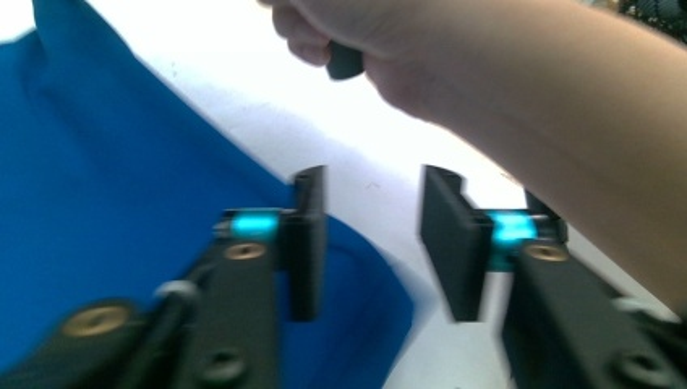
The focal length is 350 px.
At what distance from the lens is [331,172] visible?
202 mm

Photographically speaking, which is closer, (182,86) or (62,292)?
(62,292)

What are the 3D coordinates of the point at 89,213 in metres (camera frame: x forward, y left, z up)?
(0.148, 0.108, -0.008)

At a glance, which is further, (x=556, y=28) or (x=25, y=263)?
(x=25, y=263)

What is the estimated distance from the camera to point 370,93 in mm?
285

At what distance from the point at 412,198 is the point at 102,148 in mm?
163

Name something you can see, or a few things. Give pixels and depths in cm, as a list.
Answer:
- blue cloth [104,211]: 15.1 cm

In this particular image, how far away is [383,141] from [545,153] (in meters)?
0.131

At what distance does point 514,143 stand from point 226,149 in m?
0.133

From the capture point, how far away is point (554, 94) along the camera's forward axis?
4.24 inches

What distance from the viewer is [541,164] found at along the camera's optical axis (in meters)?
0.124

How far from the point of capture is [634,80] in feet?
0.321

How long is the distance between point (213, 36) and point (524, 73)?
8.92 inches

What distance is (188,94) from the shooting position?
20.3 centimetres

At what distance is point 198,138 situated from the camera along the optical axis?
0.179 meters

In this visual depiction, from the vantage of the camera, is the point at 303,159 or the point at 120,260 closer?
the point at 120,260

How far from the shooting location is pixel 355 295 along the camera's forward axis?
15.7 centimetres

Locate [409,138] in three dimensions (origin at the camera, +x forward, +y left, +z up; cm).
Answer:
(25.9, -4.8, 4.1)
